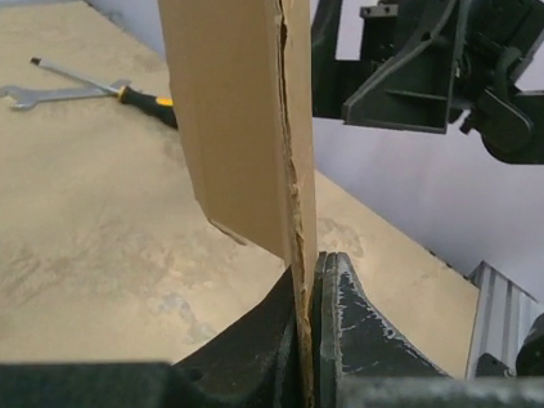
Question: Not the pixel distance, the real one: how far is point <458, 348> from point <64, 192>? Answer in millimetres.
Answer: 446 millimetres

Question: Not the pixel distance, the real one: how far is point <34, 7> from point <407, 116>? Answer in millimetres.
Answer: 592 millimetres

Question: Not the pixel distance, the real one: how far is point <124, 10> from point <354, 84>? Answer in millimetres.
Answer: 572 millimetres

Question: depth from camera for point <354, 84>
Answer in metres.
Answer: 0.438 metres

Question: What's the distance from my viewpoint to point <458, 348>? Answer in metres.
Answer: 0.624 metres

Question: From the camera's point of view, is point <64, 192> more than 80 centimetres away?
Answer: nope

